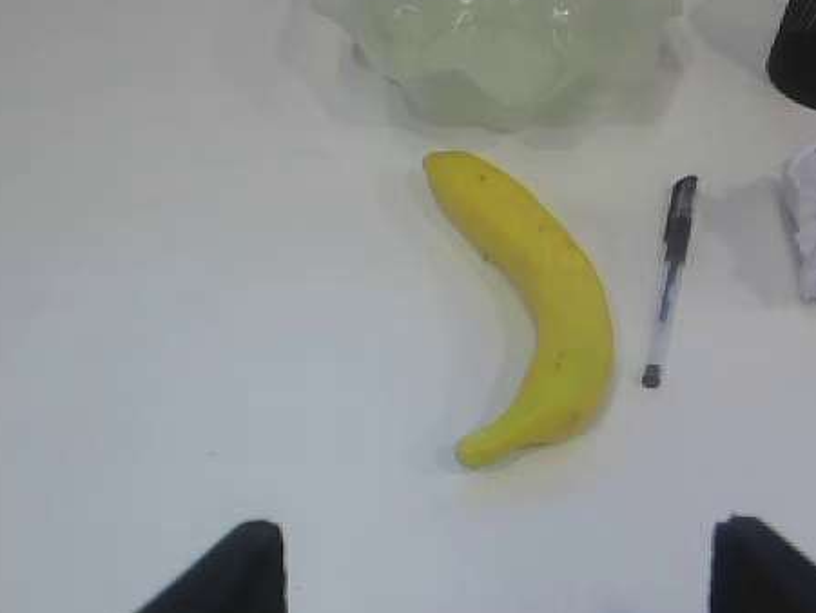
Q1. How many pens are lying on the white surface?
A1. There is one pen on the white surface.

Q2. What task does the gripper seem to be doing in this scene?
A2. Possibly reaching to pick up fruit

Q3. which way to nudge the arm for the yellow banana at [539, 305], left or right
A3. Right.

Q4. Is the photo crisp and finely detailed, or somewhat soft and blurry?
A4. Somewhat soft and blurry

